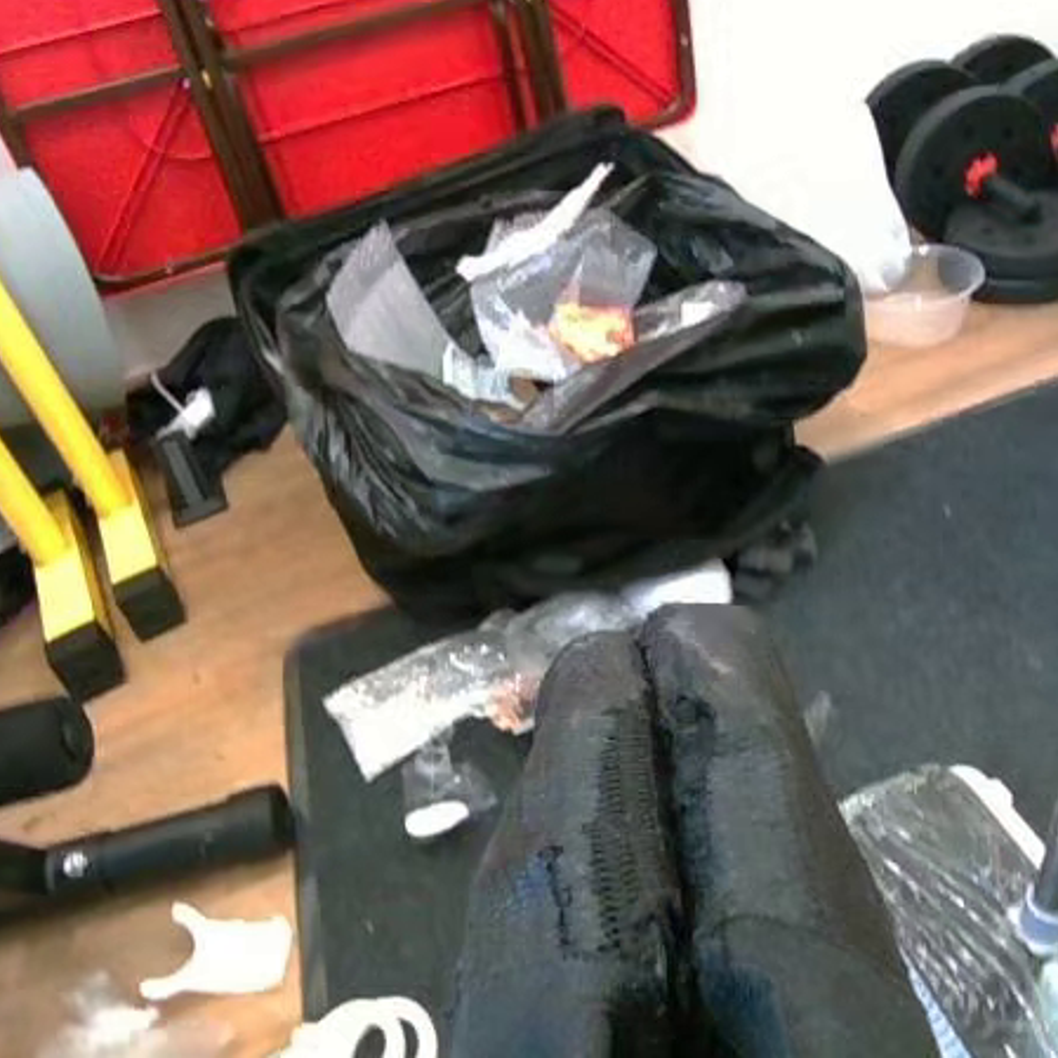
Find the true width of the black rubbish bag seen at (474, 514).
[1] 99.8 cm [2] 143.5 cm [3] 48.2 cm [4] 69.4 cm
3
